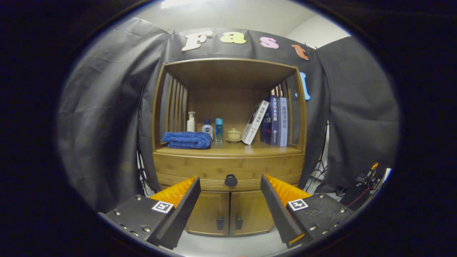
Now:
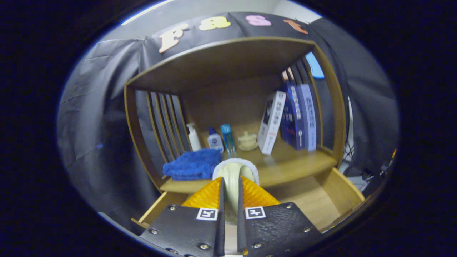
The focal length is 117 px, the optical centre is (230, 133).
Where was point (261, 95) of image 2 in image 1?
[251, 103]
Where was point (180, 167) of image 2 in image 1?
[180, 136]
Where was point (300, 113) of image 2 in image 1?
[277, 117]
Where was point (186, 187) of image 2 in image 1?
[181, 151]
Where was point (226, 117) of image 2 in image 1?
[221, 115]
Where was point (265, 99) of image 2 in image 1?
[253, 106]
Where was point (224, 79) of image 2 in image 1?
[228, 85]
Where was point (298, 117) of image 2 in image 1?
[275, 120]
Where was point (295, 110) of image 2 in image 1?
[273, 114]
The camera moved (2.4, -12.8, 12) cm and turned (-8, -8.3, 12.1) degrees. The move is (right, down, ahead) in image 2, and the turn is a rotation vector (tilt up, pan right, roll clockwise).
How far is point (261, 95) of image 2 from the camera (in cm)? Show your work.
In image 1: (251, 103)
Lens distortion: too large to triangulate
Depth by eye ≈ 51.5 cm
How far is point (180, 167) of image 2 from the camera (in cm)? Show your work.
In image 1: (180, 136)
Lens distortion: too large to triangulate
Depth by eye ≈ 30.6 cm
